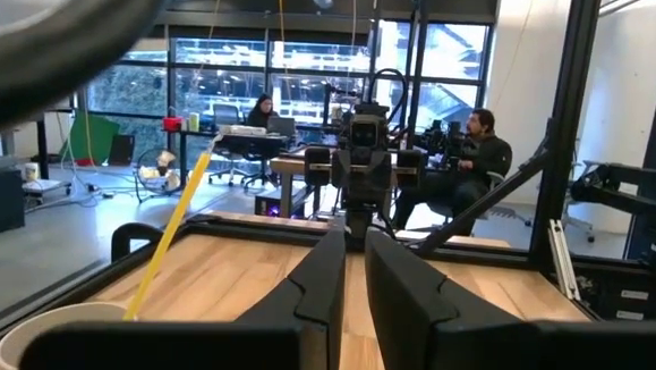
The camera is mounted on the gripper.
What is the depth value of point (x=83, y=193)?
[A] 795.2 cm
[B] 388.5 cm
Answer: B
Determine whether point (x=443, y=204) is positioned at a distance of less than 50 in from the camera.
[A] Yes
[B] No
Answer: B
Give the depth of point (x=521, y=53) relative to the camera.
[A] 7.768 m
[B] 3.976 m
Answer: B
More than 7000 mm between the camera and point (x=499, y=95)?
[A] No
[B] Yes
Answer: A
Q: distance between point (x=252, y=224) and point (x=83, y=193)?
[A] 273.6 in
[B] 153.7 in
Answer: B
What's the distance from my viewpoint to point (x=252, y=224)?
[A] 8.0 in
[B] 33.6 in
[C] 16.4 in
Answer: B
